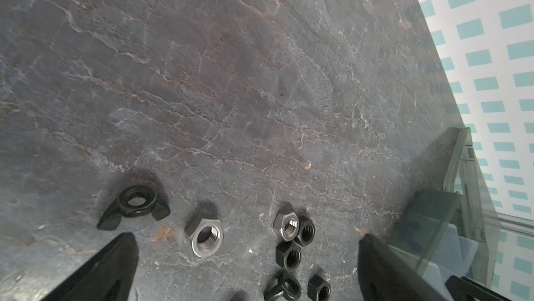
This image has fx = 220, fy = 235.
Query: What is the forward (approach-axis) distance from the jaw tips to the silver nut at (205, 237)?
A) 5 cm
B) 3 cm
Result: A
Query: Can you confirm the jaws are lined up with the silver nut at (205, 237) to within 4 cm?
A) Yes
B) No
Result: B
